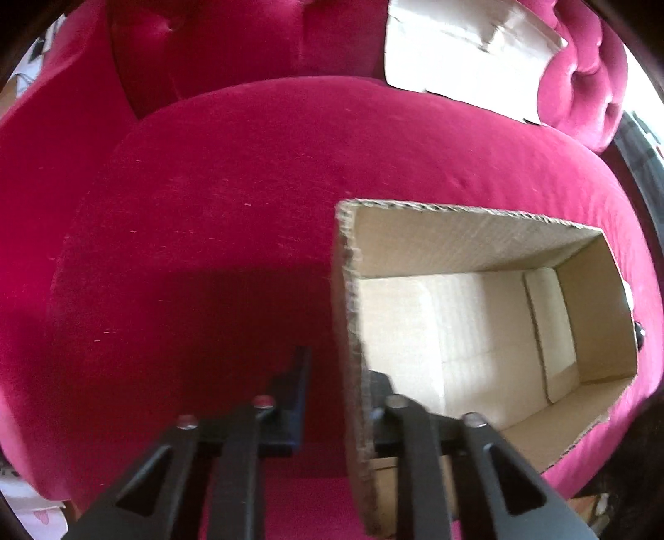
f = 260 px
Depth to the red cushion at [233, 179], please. 0.177 m
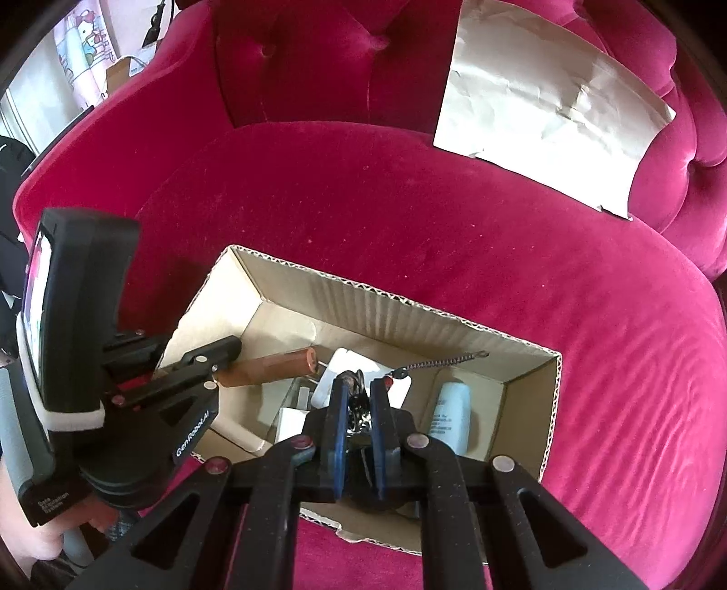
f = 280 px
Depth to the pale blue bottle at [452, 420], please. 0.150 m
